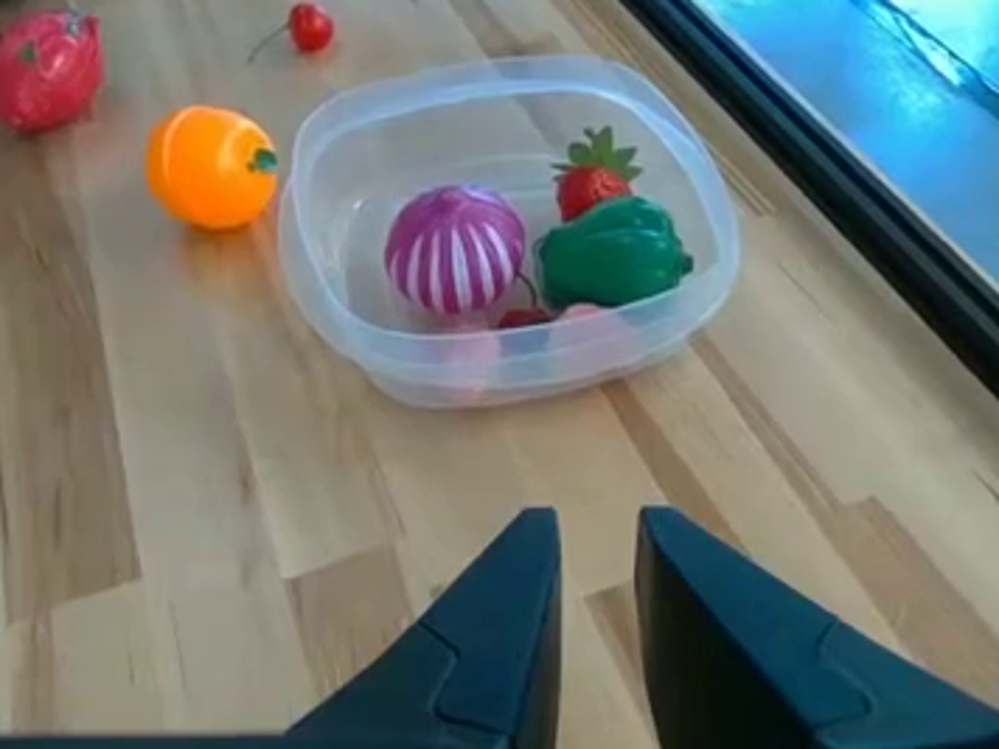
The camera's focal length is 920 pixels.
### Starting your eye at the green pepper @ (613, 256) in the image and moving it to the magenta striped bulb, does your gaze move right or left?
Left

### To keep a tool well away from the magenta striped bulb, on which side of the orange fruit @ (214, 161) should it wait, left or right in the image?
Left

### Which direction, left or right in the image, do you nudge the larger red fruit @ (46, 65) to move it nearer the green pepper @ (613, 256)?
Right

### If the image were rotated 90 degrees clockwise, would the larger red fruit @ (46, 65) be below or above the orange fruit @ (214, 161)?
Above

